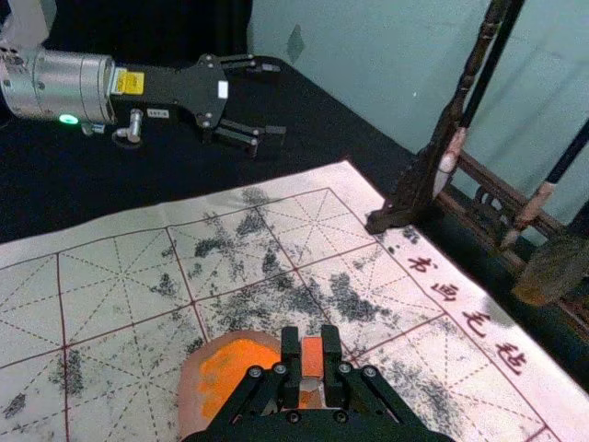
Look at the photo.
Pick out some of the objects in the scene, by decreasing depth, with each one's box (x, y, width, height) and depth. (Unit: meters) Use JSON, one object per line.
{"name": "calligraphy brush", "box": [433, 0, 92, 198], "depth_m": 0.320}
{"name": "white calligraphy felt mat", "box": [0, 162, 589, 280], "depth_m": 0.290}
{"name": "calligraphy brush", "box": [500, 119, 89, 131], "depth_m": 0.257}
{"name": "calligraphy brush", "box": [512, 201, 77, 105], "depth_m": 0.229}

